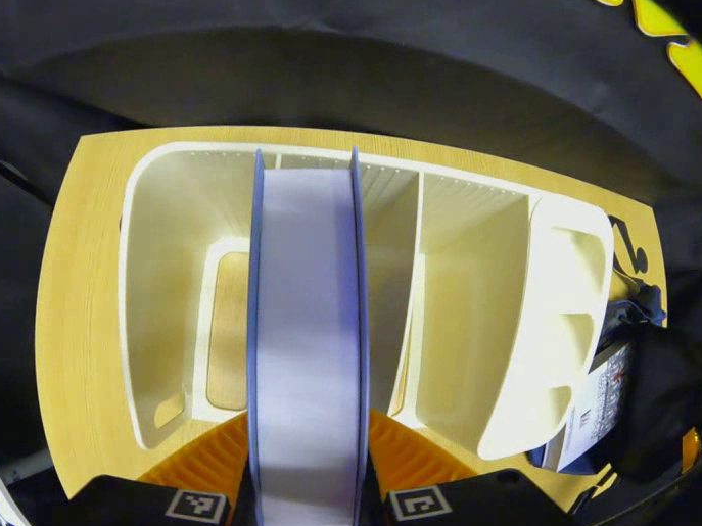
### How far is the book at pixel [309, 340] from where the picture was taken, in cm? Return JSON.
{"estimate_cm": 10.3}

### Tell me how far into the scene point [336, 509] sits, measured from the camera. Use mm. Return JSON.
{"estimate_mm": 83}

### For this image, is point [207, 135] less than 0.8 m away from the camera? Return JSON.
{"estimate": true}

